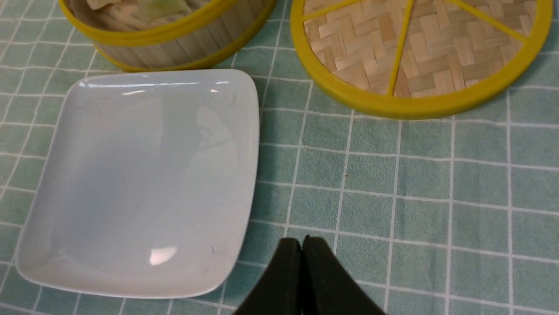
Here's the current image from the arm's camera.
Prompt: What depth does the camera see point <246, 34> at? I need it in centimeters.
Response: 45.4 centimetres

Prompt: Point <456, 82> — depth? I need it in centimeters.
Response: 36.8 centimetres

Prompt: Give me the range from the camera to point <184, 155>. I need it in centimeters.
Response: 42.0 centimetres

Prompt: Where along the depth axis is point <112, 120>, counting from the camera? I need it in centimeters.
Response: 45.6 centimetres

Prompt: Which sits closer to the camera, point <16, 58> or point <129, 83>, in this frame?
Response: Point <129, 83>

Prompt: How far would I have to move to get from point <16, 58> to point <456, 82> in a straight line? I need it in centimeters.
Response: 55.1 centimetres

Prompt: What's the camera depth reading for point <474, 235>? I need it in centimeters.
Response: 33.3 centimetres

